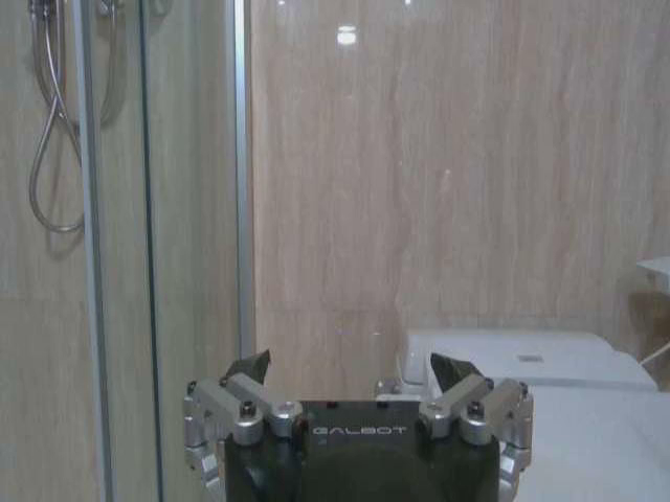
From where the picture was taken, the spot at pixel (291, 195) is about 83.1 centimeters away.
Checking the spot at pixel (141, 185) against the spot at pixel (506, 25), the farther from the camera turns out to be the spot at pixel (506, 25).
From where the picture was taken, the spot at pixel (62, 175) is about 84.4 centimeters away.
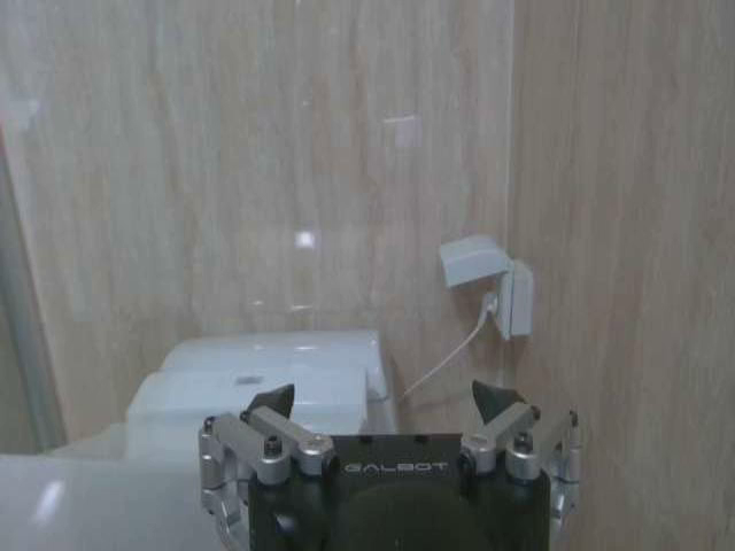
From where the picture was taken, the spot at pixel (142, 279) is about 80.6 centimeters away.
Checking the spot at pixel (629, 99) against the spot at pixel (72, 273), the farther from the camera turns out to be the spot at pixel (72, 273).
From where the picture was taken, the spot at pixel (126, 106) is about 73.8 centimeters away.
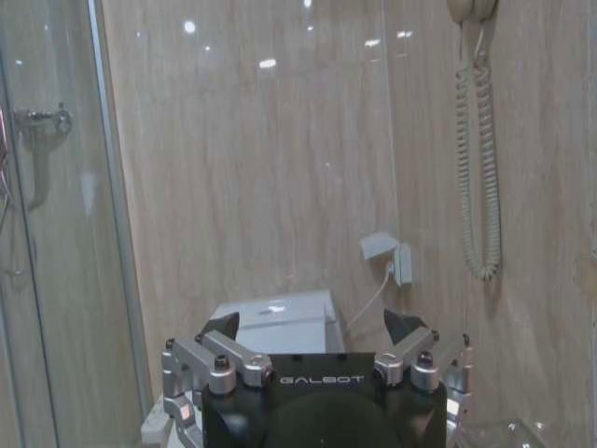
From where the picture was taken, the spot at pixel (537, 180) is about 37.5 centimeters away.
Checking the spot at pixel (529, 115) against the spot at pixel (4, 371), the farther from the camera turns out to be the spot at pixel (4, 371).
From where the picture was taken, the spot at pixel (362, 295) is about 113.0 centimeters away.
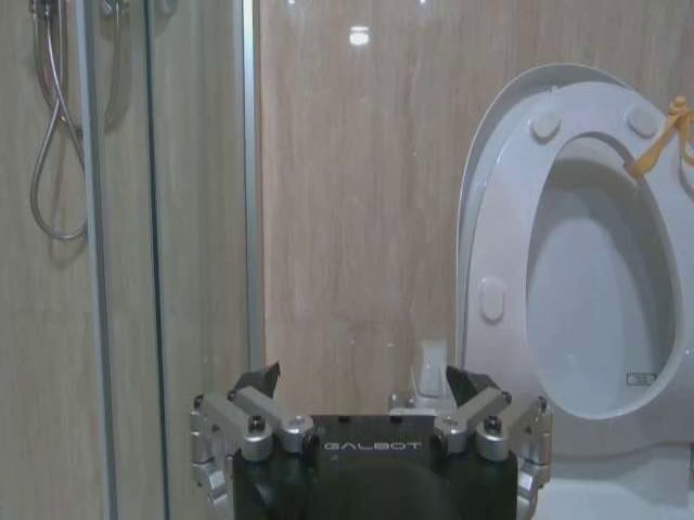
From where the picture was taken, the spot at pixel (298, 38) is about 79.9 centimeters away.
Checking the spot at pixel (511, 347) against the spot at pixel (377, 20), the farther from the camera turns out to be the spot at pixel (377, 20).
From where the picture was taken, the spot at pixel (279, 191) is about 83.3 centimeters away.
